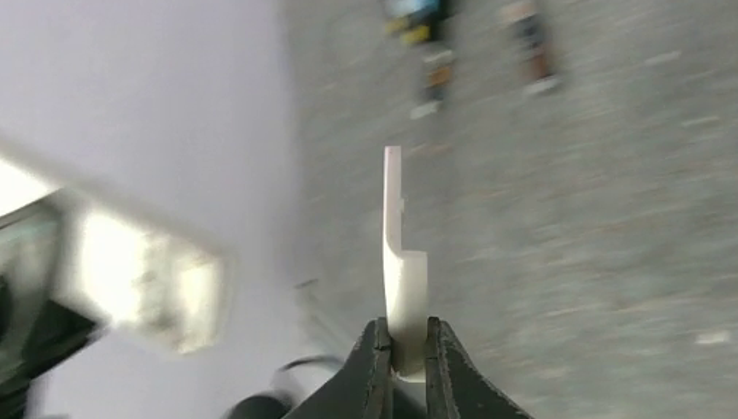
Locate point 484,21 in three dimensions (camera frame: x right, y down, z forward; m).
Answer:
(0.058, -0.092, 0.314)

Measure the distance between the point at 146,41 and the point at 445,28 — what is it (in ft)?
1.408

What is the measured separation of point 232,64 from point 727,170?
59.3 cm

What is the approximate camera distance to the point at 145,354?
72.1cm

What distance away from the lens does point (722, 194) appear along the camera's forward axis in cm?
19.6

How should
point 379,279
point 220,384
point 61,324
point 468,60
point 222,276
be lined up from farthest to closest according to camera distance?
point 220,384, point 379,279, point 468,60, point 61,324, point 222,276

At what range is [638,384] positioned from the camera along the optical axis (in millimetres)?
244

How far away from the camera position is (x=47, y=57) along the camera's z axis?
2.124 feet

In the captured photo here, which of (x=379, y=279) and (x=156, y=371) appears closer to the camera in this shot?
(x=379, y=279)

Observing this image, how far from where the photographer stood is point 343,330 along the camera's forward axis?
2.119 ft

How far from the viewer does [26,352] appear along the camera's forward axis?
0.921 ft

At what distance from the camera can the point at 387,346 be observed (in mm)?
121

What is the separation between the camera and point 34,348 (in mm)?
283

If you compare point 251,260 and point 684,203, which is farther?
point 251,260

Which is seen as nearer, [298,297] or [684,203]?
[684,203]

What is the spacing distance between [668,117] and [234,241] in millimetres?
591

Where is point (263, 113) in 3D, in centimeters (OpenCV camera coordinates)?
(-11.6, -10.6, 72.7)

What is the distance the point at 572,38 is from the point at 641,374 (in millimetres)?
138

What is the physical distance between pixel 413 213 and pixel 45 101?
424mm

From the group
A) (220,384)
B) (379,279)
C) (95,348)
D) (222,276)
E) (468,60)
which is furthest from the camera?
(220,384)

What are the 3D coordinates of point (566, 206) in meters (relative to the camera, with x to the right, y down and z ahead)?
(0.088, -0.001, 0.274)

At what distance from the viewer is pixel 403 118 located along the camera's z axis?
0.425 metres

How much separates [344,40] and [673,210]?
34.3 cm
